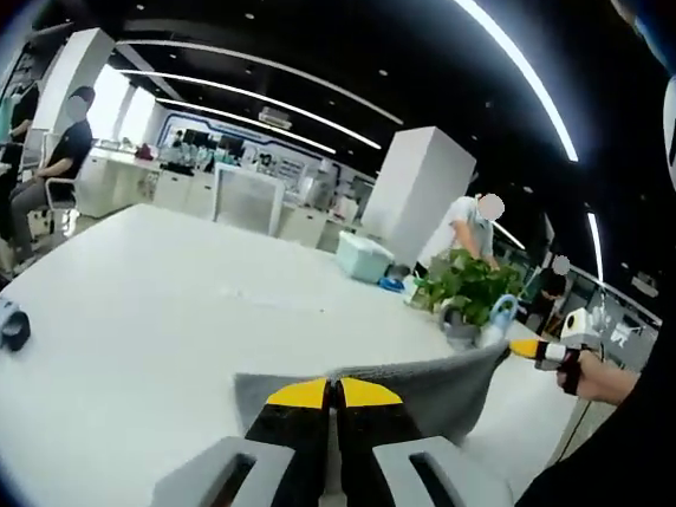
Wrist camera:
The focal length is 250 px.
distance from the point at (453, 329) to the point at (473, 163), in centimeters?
About 376.2cm, straight-line.

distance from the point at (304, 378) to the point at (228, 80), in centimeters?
About 550.6cm, straight-line.

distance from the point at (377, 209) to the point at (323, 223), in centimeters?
About 138.8cm, straight-line.

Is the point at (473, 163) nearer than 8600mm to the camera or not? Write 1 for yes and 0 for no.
1

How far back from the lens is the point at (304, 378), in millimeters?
That's 337mm.

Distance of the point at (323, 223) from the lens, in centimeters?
I'd say 284.3cm.

